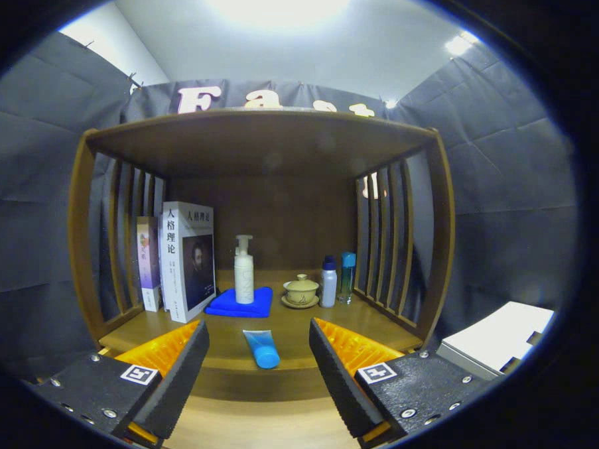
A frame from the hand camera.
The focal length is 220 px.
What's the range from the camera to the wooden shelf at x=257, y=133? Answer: approx. 30.2 centimeters
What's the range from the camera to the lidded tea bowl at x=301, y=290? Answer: approx. 46.1 centimeters
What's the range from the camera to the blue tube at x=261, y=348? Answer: approx. 25.2 centimeters
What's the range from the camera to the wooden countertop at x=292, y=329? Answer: approx. 36.9 centimeters
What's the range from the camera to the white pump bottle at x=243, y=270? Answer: approx. 46.9 centimeters
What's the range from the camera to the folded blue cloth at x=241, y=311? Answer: approx. 41.5 centimeters
